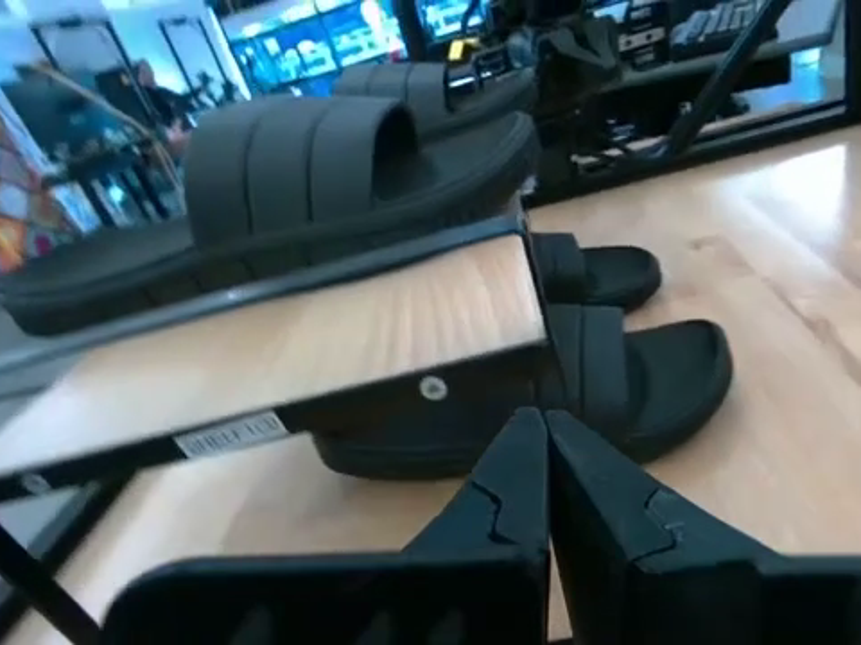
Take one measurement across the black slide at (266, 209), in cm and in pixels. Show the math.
Actual size ≈ 7.7 cm
Endpoints: (238, 104), (284, 272)
Apparent size = √((284 - 238)² + (272 - 104)²) = 174 px
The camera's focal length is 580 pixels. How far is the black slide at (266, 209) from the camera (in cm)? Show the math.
Depth = focal length · actual size / apparent size = 580 · 7.7 / 174 = 25.7 cm
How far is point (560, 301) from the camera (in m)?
0.448
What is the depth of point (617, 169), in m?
0.722
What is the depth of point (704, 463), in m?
0.304
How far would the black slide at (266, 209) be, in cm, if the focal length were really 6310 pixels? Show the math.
Depth = focal length · actual size / apparent size = 6310 · 7.7 / 174 = 279.2 cm
